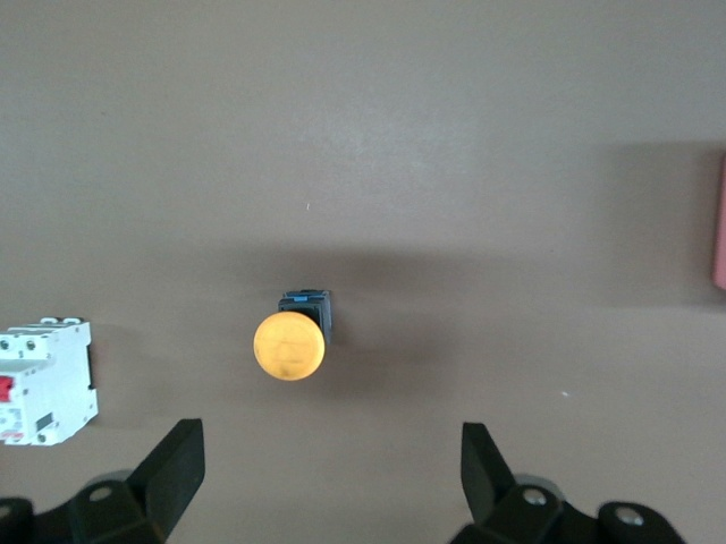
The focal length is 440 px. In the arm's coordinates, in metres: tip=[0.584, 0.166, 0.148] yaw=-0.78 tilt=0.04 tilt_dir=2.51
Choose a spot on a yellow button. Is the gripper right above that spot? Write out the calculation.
Yellow button: pixel (288, 339)
Spot straight below the gripper: (357, 331)
Offset right in the image ≈ -0.032 m
Offset up in the image ≈ 0.016 m
Image right, in the arm's axes = (cos(yaw), sin(yaw)) = (cos(-0.78), sin(-0.78)) = (0.711, -0.703)
Image up, in the arm's axes = (-sin(yaw), cos(yaw)) = (0.703, 0.711)
Move = offset right × image right + offset up × image up = -0.032 × (0.711, -0.703) + 0.016 × (0.703, 0.711) = (-0.012, 0.034) m
Goal = tip + move = (0.584, 0.166) + (-0.012, 0.034) = (0.572, 0.200) m
Distance to move = √((-0.012)² + 0.034²) = 0.036 m
Lined up (within 0.02 m)? 0.036 ≥ 0.02, so no
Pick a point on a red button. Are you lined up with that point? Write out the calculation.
Red button: pixel (6, 382)
Spot straight below the gripper: (357, 331)
Offset right in the image ≈ -0.204 m
Offset up in the image ≈ -0.013 m
Image right, in the arm's axes = (cos(yaw), sin(yaw)) = (cos(-0.78), sin(-0.78)) = (0.711, -0.703)
Image up, in the arm's axes = (-sin(yaw), cos(yaw)) = (0.703, 0.711)
Move = offset right × image right + offset up × image up = -0.204 × (0.711, -0.703) + (-0.013) × (0.703, 0.711) = (-0.154, 0.134) m
Goal = tip + move = (0.584, 0.166) + (-0.154, 0.134) = (0.430, 0.300) m
Distance to move = √((-0.154)² + 0.134²) = 0.204 m
Lined up (within 0.02 m)? 0.204 ≥ 0.02, so no
